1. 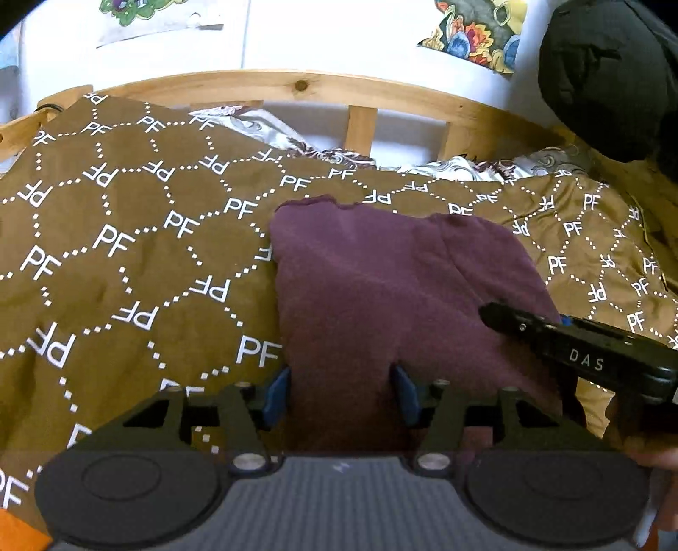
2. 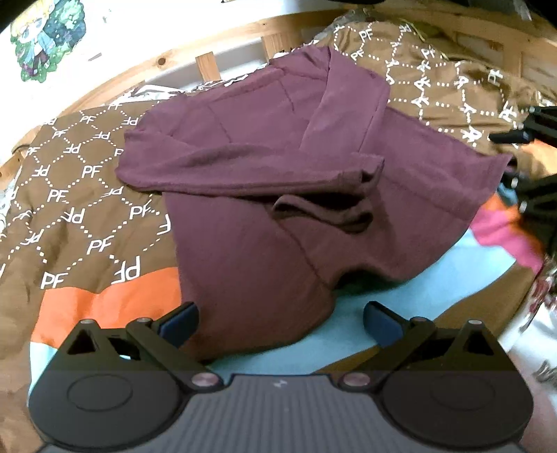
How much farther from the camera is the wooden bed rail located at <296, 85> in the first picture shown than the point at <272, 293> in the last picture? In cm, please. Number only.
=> 22.5
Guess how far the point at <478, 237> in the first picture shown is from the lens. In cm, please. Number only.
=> 22.9
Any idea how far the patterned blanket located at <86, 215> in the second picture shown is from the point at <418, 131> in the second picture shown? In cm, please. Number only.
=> 43.7
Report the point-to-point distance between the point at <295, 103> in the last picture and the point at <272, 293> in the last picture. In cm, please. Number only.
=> 33.1
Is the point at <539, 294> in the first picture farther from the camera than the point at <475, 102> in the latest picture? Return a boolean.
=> False
